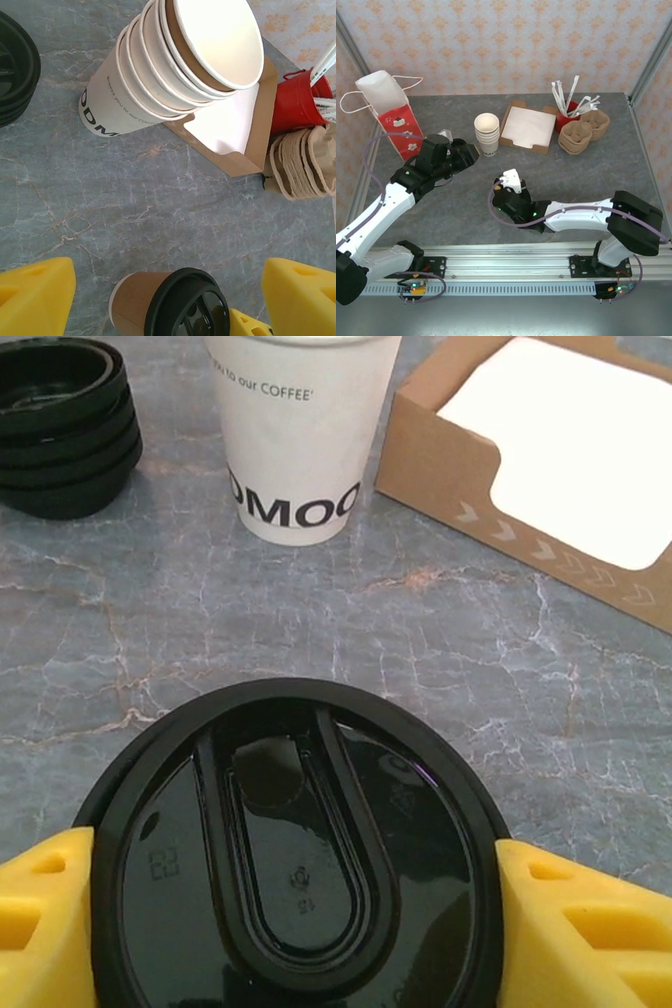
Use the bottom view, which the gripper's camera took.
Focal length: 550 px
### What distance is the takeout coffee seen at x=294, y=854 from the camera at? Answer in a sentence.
In camera coordinates, the takeout coffee seen at x=294, y=854 has a depth of 9.3 centimetres.

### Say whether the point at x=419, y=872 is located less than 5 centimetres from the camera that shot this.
no

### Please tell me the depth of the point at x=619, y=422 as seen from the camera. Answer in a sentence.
Along the camera's viewing axis, the point at x=619, y=422 is 34.1 centimetres out.

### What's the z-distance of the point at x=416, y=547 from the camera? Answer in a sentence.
The estimated depth of the point at x=416, y=547 from the camera is 28.9 centimetres.

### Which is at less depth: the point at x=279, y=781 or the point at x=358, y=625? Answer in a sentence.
Out of the point at x=279, y=781 and the point at x=358, y=625, closest to the camera is the point at x=279, y=781.

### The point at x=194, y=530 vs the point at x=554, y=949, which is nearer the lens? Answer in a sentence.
Comparing the point at x=194, y=530 with the point at x=554, y=949, the nearer to the camera is the point at x=554, y=949.

